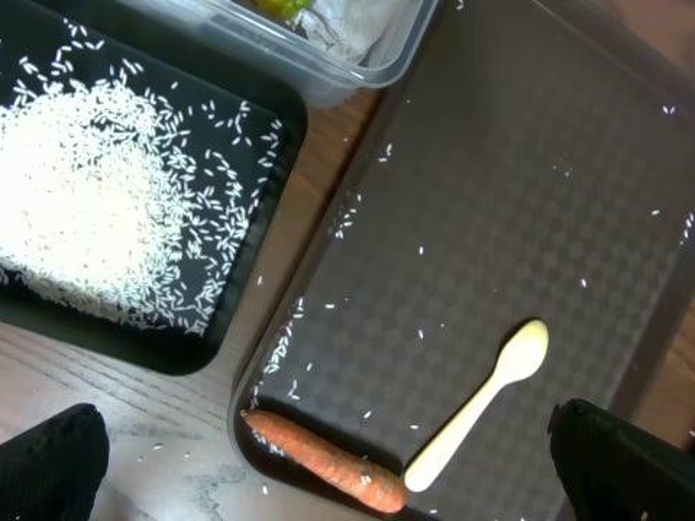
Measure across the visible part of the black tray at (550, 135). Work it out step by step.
Actual size ≈ 38.3 cm
Edge pixels: (398, 472), (624, 31)
Size in pixels = sqrt((624 - 398)^2 + (472 - 31)^2) = 496 px
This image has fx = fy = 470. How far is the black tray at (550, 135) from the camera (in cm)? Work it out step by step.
Depth = focal length * actual size / size in pixels = 470 * 38.3 / 496 = 36.3 cm
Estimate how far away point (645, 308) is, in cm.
38.6
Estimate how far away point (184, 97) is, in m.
0.304
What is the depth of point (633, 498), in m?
0.072
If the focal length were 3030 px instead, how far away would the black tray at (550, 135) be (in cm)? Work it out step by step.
Depth = focal length * actual size / size in pixels = 3030 * 38.3 / 496 = 234.0 cm
